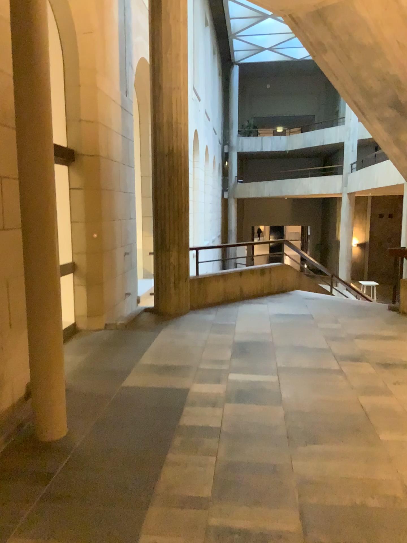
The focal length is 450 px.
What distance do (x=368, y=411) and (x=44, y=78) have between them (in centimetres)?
320

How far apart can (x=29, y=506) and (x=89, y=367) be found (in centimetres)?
206

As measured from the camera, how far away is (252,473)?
261cm

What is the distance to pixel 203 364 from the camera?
4402mm

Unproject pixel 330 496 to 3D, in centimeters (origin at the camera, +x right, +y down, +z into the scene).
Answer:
(68, 123, 241)

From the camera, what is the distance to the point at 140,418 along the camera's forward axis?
10.8 feet

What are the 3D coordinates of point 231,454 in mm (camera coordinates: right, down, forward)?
(176, 1168, 2807)

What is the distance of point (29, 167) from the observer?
113 inches

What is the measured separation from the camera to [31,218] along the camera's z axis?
288 cm

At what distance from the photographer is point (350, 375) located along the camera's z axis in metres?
4.12

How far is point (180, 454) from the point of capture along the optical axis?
2803 millimetres

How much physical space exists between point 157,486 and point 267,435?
886 mm

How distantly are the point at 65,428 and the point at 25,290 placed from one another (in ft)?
3.21

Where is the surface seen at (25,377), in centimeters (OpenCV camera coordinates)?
(-141, 89, 361)

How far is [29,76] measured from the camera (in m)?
2.77

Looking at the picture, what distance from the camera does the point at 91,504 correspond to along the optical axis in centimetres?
233

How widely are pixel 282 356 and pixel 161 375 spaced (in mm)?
1309
